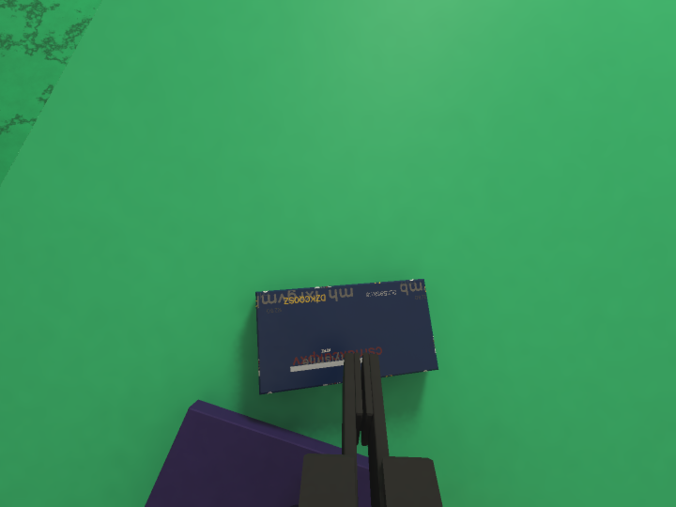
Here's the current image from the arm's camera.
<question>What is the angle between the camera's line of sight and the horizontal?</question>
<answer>74 deg</answer>
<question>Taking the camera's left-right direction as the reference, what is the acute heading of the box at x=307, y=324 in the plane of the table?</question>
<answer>6 deg</answer>
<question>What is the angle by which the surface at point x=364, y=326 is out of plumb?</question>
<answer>90 deg</answer>
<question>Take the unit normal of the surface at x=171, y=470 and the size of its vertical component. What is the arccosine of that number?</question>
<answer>0 deg</answer>
